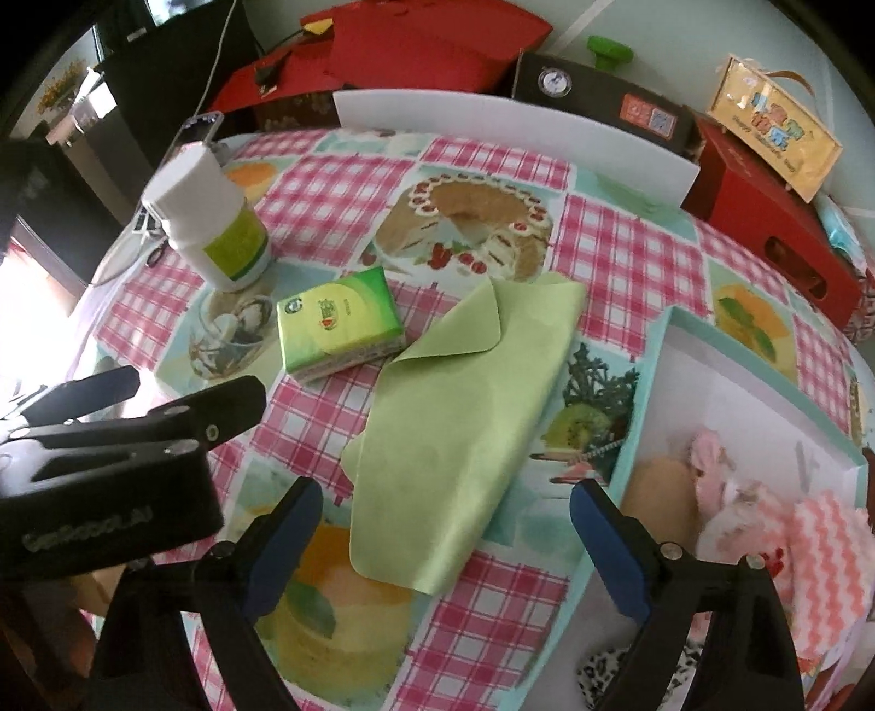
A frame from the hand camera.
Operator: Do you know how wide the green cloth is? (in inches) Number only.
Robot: 3
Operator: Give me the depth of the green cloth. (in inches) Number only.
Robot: 6
